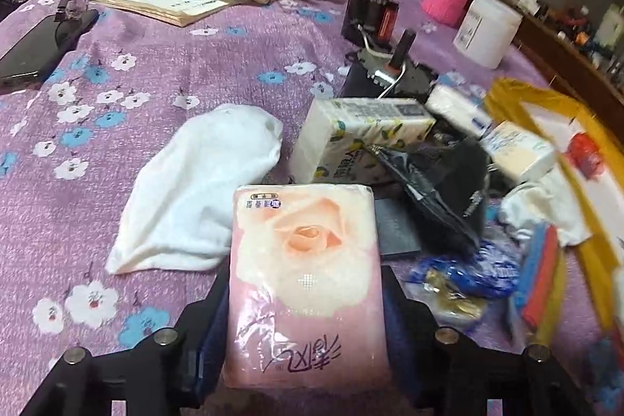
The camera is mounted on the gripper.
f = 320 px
Operator: With x increasing rightward in the image, would sorting the list [the black pouch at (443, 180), the pink tissue pack] by ascending x leave it unchanged?
Robot: no
Operator: If you traced a finger across the picture starting from its left side, would it hit the pink tissue pack after the black pouch?
Robot: no
Operator: Scanning the photo from top to bottom, do you reach the pink tissue pack before the white jar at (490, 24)?
Robot: no
Operator: Which would a lidar pulse from the camera bounce back from later: the pink tissue pack or the black pouch?
Robot: the black pouch
Operator: If this photo were printed on thin paper and viewed from the back against a light, which side would the white jar be on, left or right?
Robot: left
Operator: Suppose the white cloth at (175, 224) gets nudged to the left in the picture; would it end up more centred?
Robot: no
